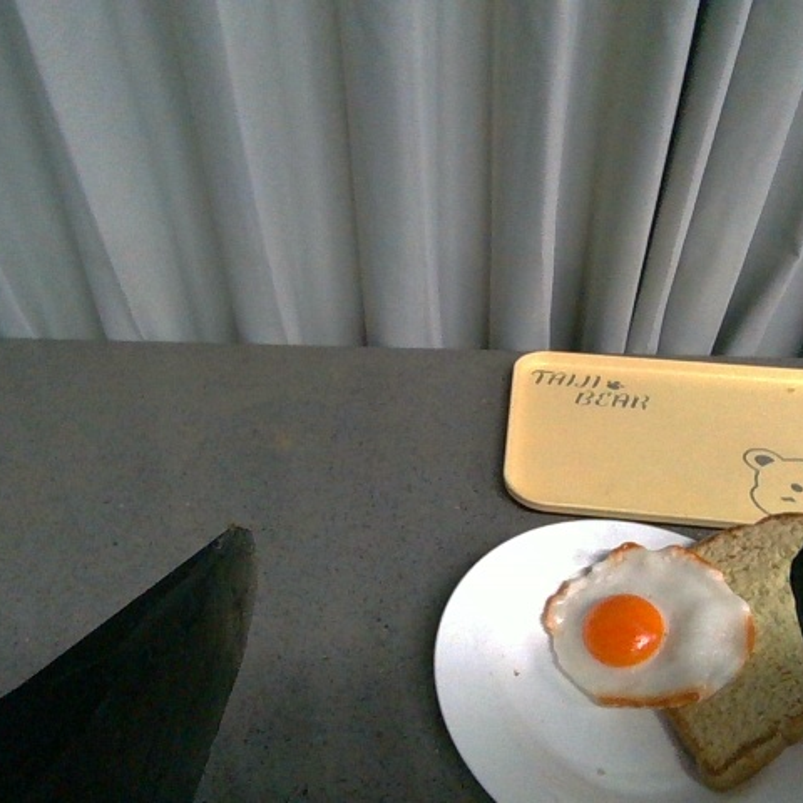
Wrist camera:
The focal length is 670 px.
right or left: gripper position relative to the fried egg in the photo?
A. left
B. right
A
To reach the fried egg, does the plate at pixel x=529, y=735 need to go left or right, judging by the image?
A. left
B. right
B
